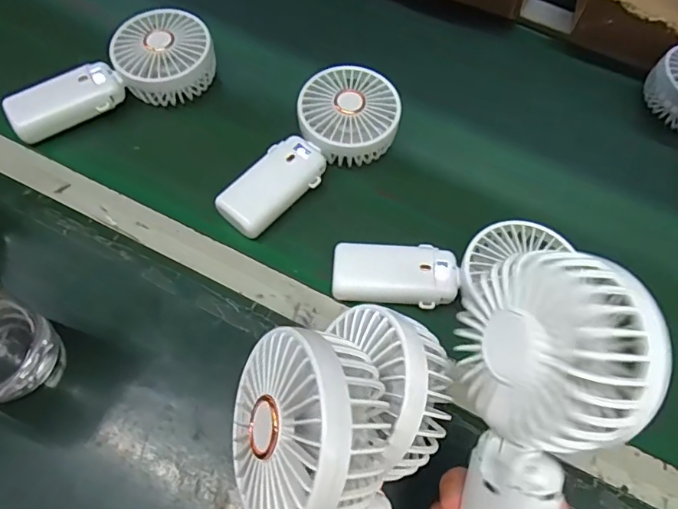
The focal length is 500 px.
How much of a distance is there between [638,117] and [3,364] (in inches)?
23.74

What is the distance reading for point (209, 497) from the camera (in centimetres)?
31.9

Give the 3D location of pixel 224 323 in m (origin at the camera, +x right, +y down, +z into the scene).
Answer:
(-0.083, 0.050, 0.364)

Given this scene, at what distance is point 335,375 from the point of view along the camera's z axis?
206mm

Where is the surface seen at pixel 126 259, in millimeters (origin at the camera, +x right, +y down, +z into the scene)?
(-162, 4, 385)

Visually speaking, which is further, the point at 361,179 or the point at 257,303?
the point at 361,179

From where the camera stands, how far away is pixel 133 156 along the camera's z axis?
1.474 feet

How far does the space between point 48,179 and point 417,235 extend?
0.314m

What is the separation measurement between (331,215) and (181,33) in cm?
21.7

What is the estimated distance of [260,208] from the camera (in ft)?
1.326

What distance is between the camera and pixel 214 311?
0.368 metres

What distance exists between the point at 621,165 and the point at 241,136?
37.1 centimetres

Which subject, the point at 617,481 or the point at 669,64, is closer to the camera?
the point at 617,481

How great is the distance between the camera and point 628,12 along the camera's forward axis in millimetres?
501

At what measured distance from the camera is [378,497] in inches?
9.74

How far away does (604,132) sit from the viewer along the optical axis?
20.18 inches

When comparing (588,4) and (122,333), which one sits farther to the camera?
(588,4)

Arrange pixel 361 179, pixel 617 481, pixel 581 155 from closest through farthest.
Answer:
pixel 617 481 < pixel 361 179 < pixel 581 155

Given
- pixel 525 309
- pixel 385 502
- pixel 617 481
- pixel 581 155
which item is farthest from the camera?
pixel 581 155

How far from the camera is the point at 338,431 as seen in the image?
7.73 inches

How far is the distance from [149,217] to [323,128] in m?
0.161

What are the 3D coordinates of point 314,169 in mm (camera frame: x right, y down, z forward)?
(-20, -71, 421)
